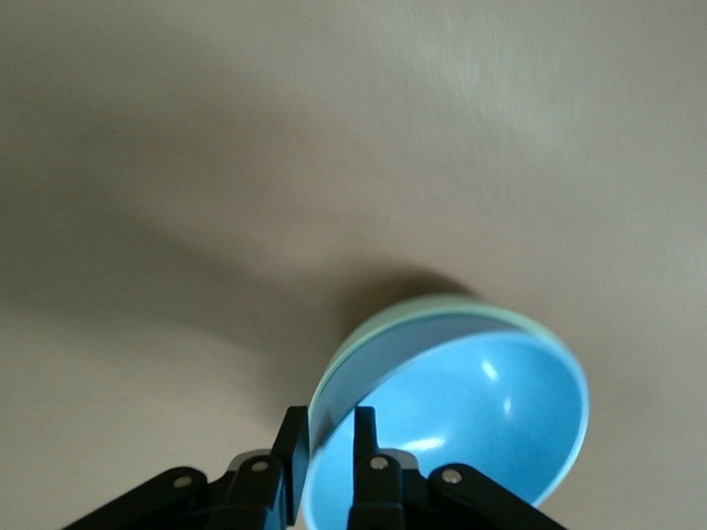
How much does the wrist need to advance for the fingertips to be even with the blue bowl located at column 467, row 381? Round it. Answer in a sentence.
The approach depth from the fingertips to the blue bowl located at column 467, row 381 is about 8 cm.
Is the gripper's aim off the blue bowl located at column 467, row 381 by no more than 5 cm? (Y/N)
N.
